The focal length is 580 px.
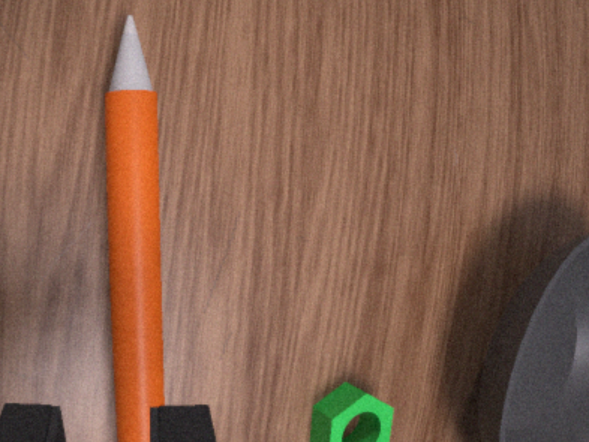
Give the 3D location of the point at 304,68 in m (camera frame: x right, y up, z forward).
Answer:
(0.004, 0.050, 0.185)

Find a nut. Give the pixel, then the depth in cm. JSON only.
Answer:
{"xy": [361, 436], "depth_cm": 19.9}

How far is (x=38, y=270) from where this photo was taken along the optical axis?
0.489 feet

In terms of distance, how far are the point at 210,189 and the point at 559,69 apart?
182 mm

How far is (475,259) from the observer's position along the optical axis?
227 millimetres

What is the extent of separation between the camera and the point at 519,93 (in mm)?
235

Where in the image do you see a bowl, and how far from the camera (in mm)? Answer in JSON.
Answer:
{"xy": [570, 370], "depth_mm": 263}

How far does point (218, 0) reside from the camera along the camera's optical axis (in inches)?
6.66

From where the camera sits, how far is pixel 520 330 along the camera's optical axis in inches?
7.56

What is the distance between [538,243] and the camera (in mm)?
247

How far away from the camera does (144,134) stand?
14.7 cm

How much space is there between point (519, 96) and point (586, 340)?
0.406 ft

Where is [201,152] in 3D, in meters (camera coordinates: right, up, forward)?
(-0.028, 0.021, 0.170)

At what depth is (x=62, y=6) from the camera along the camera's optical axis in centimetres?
14.7

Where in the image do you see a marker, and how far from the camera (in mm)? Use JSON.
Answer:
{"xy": [134, 264], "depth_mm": 148}
